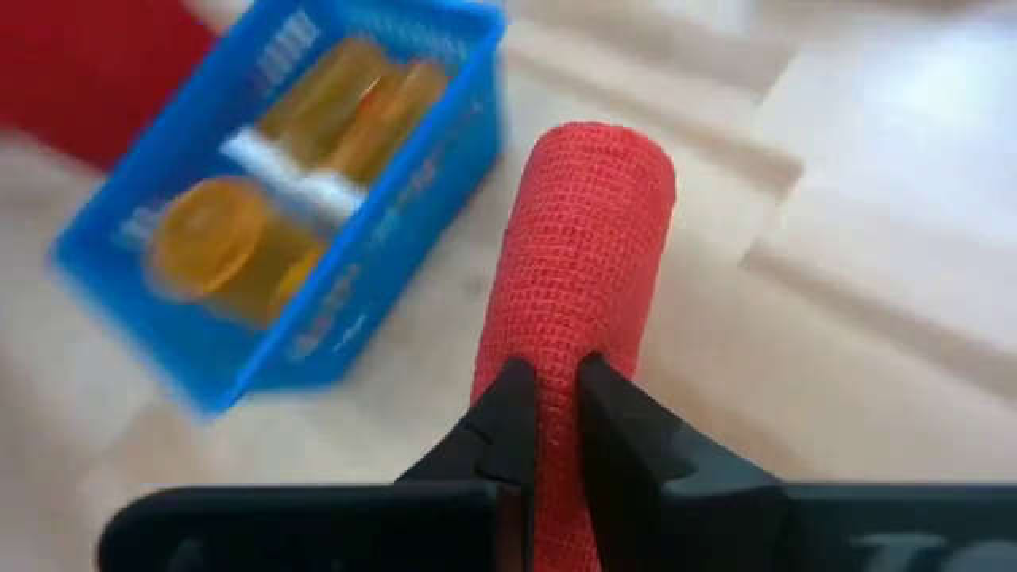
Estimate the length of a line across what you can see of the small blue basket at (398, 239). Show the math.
Real span ≈ 11.3 cm
Opposite edges: (189, 80), (418, 264)
Span in the image = √((418 - 189)² + (264 - 80)²) = 294 px
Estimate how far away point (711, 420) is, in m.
0.16
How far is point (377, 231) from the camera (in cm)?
16.5
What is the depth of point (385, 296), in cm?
19.0
